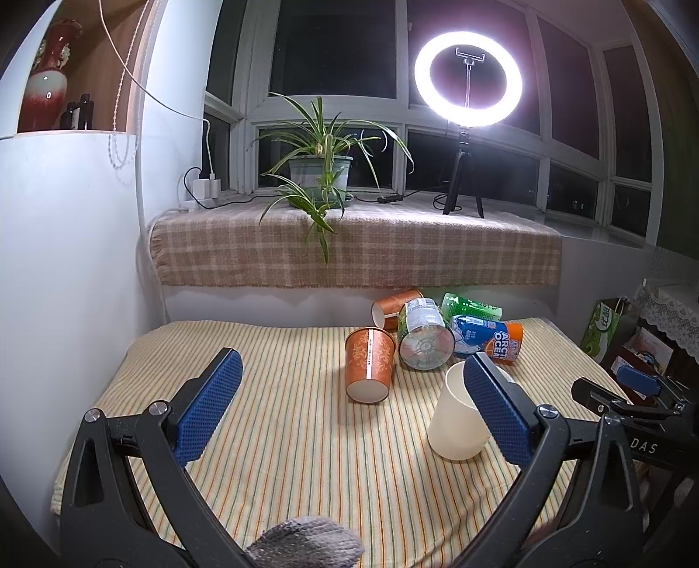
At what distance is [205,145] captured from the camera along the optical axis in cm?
67.8

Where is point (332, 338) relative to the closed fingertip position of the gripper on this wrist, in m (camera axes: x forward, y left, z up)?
(0.311, 0.029, -0.071)

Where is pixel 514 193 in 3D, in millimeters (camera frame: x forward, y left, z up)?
(1236, -908, 454)

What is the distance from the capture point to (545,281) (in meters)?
0.517

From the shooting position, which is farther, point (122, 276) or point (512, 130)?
point (512, 130)

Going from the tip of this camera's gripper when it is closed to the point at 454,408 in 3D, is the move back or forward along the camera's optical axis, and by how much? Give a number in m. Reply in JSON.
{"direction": "forward", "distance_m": 0.072}

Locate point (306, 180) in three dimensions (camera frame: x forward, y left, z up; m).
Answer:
(0.534, 0.093, 0.201)

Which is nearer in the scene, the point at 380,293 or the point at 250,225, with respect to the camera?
the point at 250,225

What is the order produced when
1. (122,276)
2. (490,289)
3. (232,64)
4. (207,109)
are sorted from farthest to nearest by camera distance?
(232,64), (207,109), (490,289), (122,276)

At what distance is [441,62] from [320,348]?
0.670 m

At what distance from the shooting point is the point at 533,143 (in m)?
1.107

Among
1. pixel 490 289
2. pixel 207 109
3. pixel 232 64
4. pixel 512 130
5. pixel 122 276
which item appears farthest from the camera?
pixel 512 130

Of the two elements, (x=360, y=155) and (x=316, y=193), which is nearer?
(x=316, y=193)

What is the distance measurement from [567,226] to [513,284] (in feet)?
3.819

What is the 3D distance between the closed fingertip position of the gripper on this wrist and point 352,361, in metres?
0.198

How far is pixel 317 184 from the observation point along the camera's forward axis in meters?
0.538

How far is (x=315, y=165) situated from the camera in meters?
0.524

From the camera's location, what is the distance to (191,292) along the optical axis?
48.3cm

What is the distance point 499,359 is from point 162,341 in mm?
574

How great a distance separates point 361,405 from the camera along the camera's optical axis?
30.5 centimetres

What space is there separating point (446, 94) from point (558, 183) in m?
1.267

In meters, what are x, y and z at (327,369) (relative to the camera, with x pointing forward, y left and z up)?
(0.369, 0.033, -0.135)

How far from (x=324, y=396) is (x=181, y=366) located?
225mm

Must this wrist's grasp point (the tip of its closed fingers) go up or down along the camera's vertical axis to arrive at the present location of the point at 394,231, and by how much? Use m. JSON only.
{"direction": "up", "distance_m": 0.113}

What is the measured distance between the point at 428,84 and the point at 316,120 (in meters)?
0.279

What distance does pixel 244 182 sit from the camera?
3.537 ft

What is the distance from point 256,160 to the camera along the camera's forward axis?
3.566 feet
